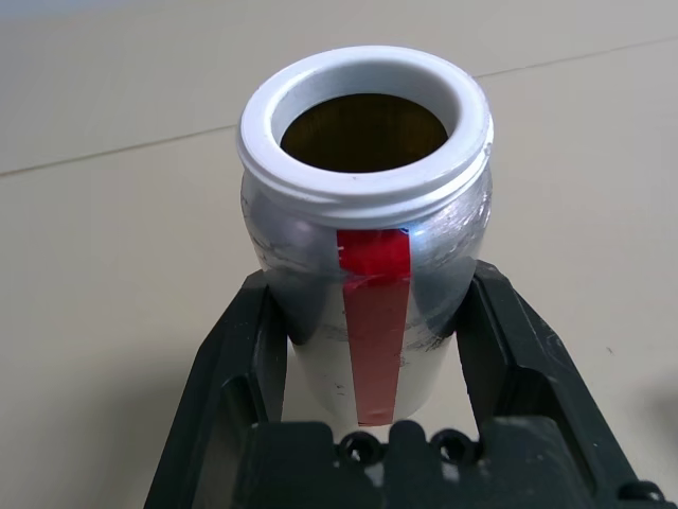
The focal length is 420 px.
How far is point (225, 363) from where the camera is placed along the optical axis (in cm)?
8.0

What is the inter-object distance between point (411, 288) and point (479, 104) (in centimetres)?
3.5

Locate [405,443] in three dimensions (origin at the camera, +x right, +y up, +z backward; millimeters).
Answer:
(10, -28, -62)

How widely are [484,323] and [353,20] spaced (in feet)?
1.40

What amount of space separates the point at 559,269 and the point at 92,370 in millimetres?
242

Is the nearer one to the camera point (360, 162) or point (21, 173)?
point (360, 162)

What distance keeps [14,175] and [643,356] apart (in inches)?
16.28

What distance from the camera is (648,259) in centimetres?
22.8

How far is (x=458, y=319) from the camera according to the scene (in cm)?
10.6

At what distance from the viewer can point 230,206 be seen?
27.6cm

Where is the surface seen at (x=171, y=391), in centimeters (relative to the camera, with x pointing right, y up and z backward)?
(-7.4, -5.9, -18.3)

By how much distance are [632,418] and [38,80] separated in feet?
1.78

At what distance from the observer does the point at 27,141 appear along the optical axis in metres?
0.34

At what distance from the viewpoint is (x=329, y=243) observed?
7.1 centimetres

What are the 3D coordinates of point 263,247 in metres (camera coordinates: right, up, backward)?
(-0.015, 0.002, -0.081)

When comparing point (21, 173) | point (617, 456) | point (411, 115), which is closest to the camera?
point (617, 456)

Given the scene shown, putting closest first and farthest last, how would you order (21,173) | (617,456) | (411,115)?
(617,456) → (411,115) → (21,173)

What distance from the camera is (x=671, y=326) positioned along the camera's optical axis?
20.4 centimetres

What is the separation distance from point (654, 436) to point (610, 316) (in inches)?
2.38

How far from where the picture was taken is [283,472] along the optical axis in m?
0.06

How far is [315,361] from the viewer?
0.11 metres

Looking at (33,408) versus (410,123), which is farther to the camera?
(33,408)

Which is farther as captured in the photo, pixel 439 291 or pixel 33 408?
pixel 33 408
